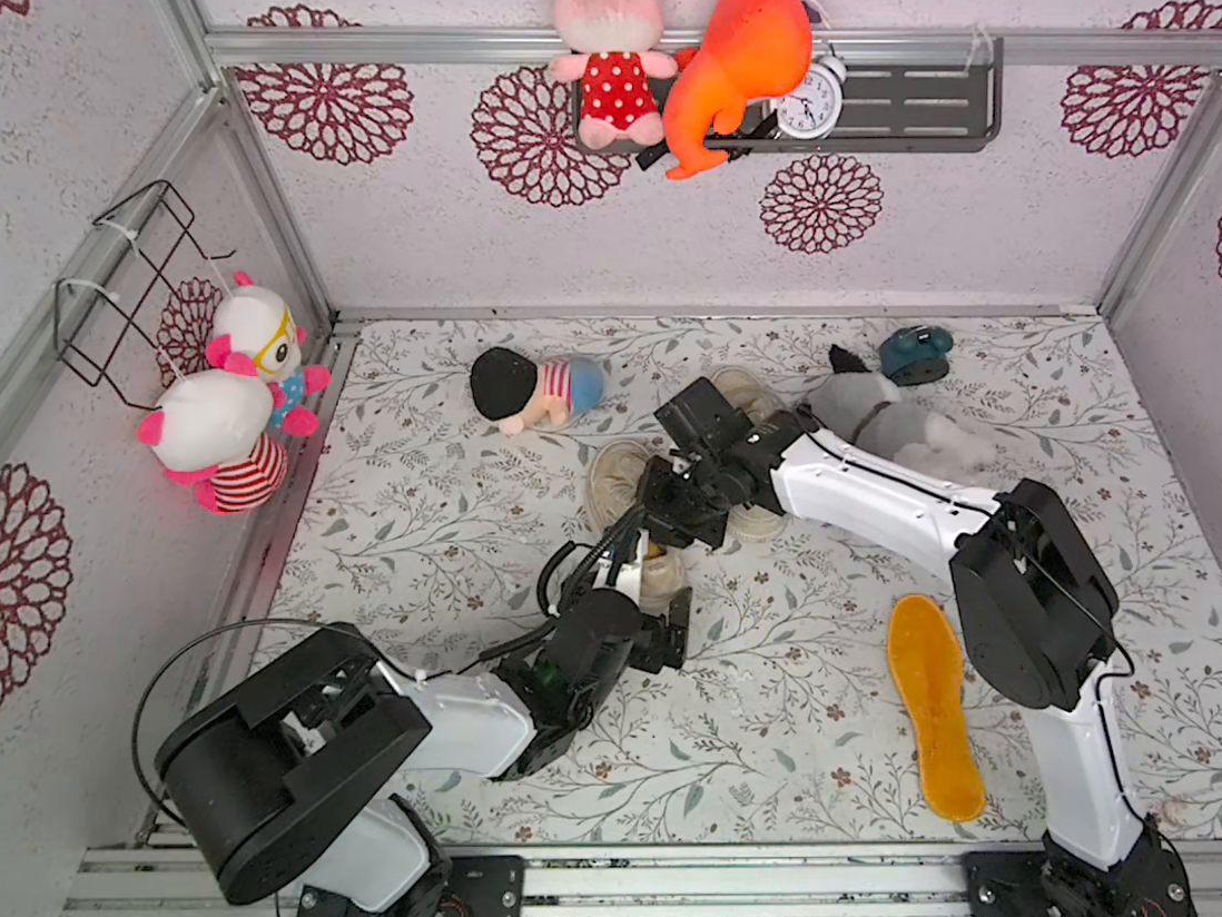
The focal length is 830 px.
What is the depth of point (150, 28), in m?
0.883
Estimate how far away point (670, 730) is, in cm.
85.9
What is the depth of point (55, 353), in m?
0.695
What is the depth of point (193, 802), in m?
0.444
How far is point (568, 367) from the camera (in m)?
1.076
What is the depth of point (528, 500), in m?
1.037
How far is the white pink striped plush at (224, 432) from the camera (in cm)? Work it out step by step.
Opposite edges: (174, 381), (275, 482)
Actual size ≈ 15.6 cm
Apparent size = √((275 - 174)² + (482 - 381)²) = 143 px
Distance from the camera = focal length · actual size / apparent size = 830 · 15.6 / 143 = 90.5 cm
